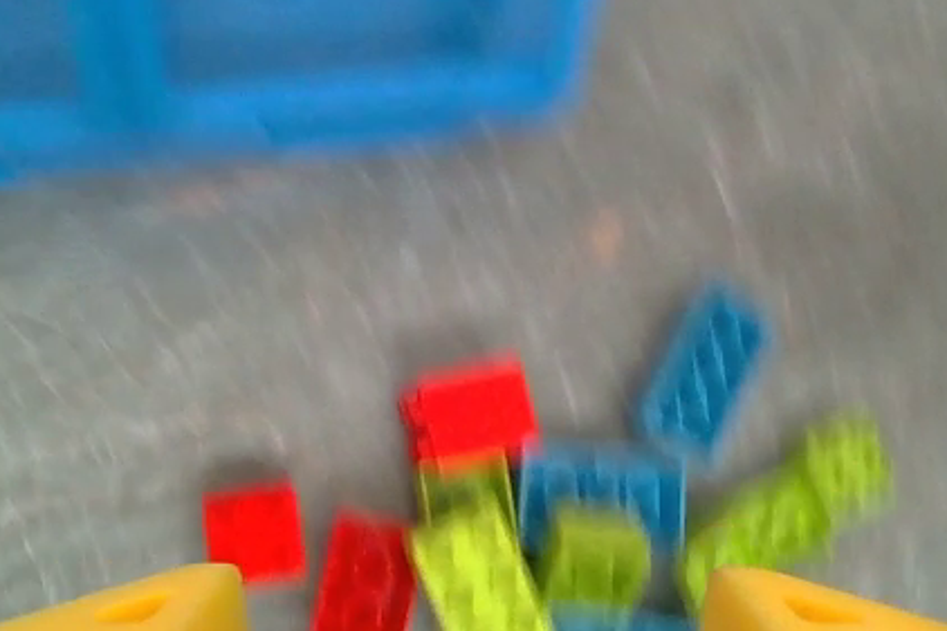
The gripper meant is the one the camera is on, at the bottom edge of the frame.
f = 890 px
the long lime green brick at column 467, row 562 lateral offset from jaws (metres): 0.001 to the left
jaw tips to the long lime green brick at column 467, row 562 forward along the approach axis (metres): 0.150
